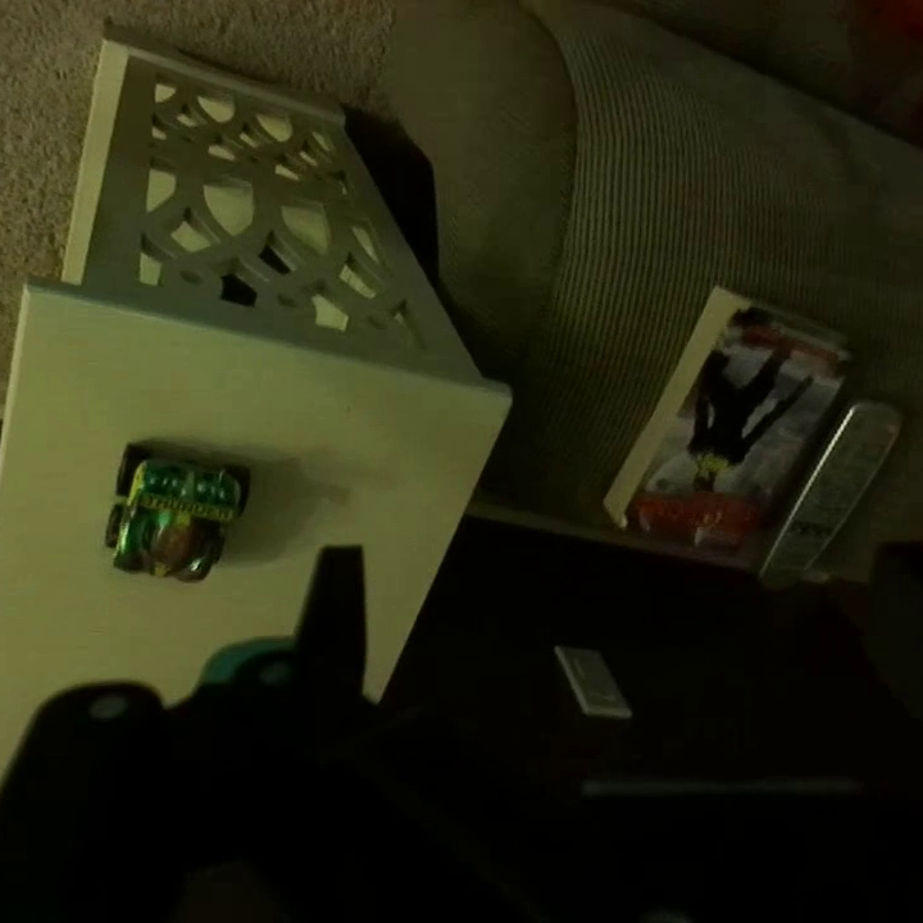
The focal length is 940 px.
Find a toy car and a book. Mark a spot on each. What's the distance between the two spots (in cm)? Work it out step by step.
Toy car: at (183, 498), depth ~ 47.3 cm
Book: at (753, 386), depth ~ 61.2 cm
Offset across the image ~ 33.9 cm
Depth offset = 61.2 - 47.3 = 13.9 cm
Distance = sqrt(offset across the image**2 + depth offset**2) = sqrt(33.9**2 + 13.9**2) = 36.6 cm
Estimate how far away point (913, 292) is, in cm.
66.8
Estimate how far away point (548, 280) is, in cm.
62.8
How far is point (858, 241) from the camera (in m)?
0.66
